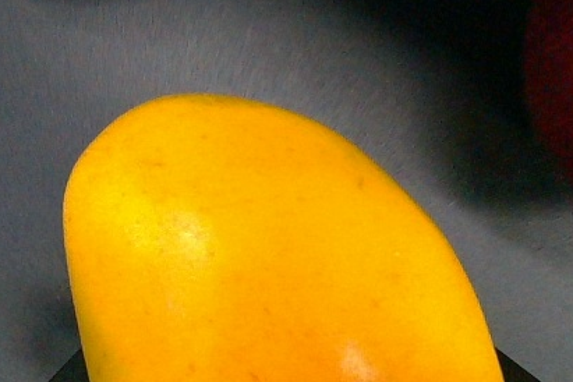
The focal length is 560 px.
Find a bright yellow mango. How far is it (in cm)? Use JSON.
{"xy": [286, 331], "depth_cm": 6.7}
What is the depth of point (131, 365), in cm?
7.1
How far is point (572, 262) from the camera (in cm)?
13.1
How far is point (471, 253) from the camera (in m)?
0.13
